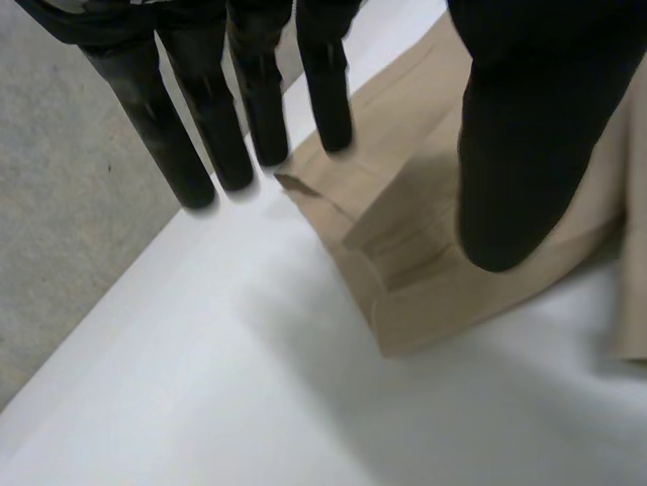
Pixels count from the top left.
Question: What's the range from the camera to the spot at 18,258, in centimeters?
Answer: 47.0 centimeters.

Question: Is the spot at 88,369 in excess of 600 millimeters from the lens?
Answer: Nope.

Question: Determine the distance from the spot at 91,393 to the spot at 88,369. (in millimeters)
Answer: 47 millimeters.

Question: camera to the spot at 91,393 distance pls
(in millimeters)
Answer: 377 millimeters.

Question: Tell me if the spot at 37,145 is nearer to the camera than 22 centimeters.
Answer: Nope.

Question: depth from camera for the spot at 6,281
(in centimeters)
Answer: 46.9 centimeters.

